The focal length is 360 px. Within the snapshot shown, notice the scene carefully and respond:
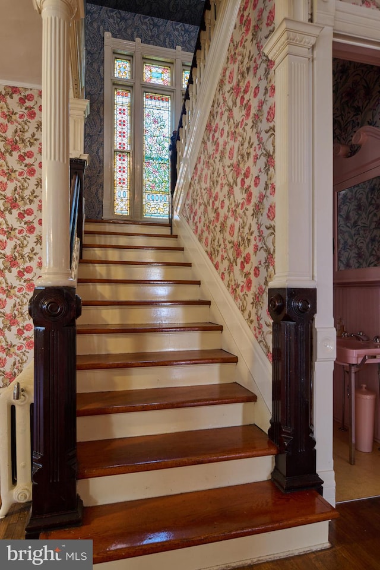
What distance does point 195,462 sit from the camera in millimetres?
1623

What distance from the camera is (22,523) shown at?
1.71 metres

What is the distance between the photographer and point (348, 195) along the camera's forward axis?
289 centimetres

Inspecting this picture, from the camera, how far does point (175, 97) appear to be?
5176mm

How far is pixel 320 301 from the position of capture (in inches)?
68.1

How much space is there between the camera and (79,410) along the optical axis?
1735mm

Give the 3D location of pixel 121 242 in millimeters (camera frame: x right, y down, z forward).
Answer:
(-668, -414, 3527)

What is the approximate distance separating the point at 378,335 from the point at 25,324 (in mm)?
2769

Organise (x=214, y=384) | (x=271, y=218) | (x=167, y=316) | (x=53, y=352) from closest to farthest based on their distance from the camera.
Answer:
(x=53, y=352)
(x=271, y=218)
(x=214, y=384)
(x=167, y=316)

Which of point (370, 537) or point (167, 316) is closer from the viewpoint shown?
point (370, 537)

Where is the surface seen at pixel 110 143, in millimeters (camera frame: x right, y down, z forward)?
(-1075, -1906, 4871)

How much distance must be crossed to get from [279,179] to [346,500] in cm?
168

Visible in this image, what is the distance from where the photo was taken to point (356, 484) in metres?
2.03

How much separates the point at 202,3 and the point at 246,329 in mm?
4886

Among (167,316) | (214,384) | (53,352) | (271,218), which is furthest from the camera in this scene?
(167,316)

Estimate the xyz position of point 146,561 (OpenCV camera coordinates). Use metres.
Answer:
(-0.16, 1.04, 1.36)

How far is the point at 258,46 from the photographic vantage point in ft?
6.75

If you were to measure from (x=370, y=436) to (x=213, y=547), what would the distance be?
1566 mm

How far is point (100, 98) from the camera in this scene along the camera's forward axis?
4.84 m

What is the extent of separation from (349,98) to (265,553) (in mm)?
3174

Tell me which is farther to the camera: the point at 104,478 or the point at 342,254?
the point at 342,254

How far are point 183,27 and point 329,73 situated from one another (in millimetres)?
4315

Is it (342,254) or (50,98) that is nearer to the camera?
(50,98)
